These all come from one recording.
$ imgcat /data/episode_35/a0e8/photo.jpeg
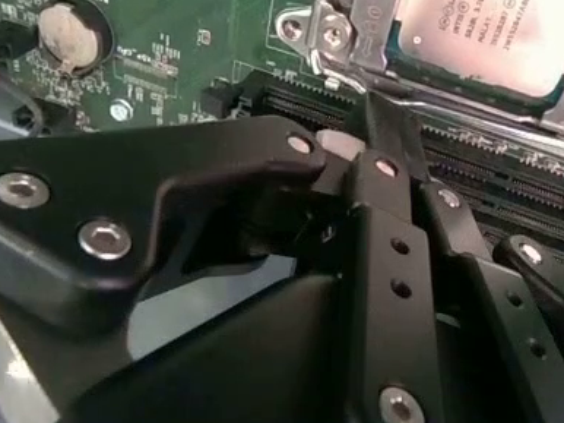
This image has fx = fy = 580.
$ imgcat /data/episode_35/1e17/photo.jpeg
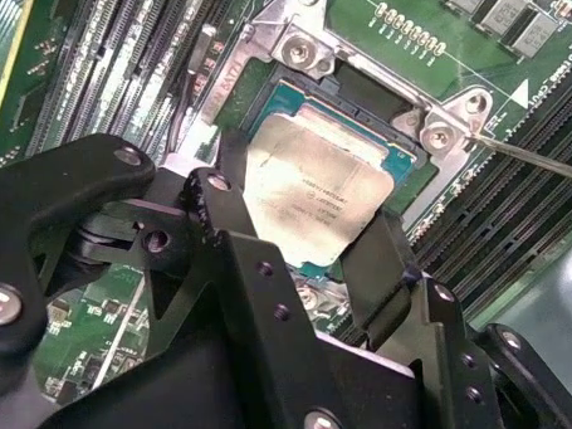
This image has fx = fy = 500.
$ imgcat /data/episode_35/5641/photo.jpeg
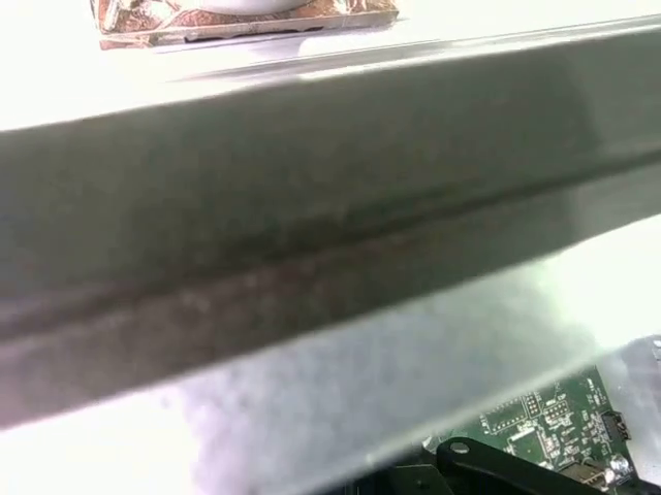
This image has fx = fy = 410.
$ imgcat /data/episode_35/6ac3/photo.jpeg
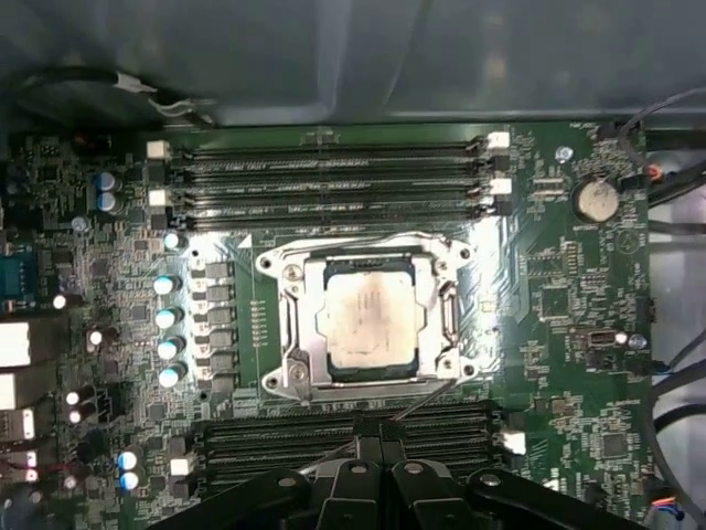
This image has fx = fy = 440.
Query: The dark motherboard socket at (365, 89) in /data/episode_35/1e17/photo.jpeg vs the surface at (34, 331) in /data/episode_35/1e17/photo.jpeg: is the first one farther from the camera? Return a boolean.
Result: True
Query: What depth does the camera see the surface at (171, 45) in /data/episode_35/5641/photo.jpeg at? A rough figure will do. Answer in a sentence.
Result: The camera sees the surface at (171, 45) in /data/episode_35/5641/photo.jpeg at a depth of 8 in.
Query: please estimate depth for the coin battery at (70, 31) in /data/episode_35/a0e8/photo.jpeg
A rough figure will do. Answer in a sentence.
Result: Looking through the camera, the coin battery at (70, 31) in /data/episode_35/a0e8/photo.jpeg is about 7 in away.
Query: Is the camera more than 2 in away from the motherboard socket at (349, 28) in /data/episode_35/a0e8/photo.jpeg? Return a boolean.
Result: True
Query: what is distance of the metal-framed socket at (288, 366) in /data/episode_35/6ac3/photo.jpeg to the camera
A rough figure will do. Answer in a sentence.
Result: Looking through the camera, the metal-framed socket at (288, 366) in /data/episode_35/6ac3/photo.jpeg is about 8 in away.
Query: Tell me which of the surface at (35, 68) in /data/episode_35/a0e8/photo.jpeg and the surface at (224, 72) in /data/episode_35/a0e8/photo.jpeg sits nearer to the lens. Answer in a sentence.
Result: Out of the surface at (35, 68) in /data/episode_35/a0e8/photo.jpeg and the surface at (224, 72) in /data/episode_35/a0e8/photo.jpeg, closest to the camera is the surface at (224, 72) in /data/episode_35/a0e8/photo.jpeg.
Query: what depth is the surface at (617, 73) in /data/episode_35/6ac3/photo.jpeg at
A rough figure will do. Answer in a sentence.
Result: The camera is separated from the surface at (617, 73) in /data/episode_35/6ac3/photo.jpeg by 6 in.
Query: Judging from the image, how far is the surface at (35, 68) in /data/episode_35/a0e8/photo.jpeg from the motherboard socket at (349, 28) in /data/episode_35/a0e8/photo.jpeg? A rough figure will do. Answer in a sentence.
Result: From the surface at (35, 68) in /data/episode_35/a0e8/photo.jpeg to the motherboard socket at (349, 28) in /data/episode_35/a0e8/photo.jpeg it is 4 in.
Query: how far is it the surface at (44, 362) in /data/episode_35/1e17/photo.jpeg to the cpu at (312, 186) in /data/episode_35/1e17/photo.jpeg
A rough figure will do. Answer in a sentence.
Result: Taking depth into account, the surface at (44, 362) in /data/episode_35/1e17/photo.jpeg and the cpu at (312, 186) in /data/episode_35/1e17/photo.jpeg are 5 in apart.
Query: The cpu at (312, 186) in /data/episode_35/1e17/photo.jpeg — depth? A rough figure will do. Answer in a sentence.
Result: Seen from the camera, the cpu at (312, 186) in /data/episode_35/1e17/photo.jpeg lies at a depth of 6 in.
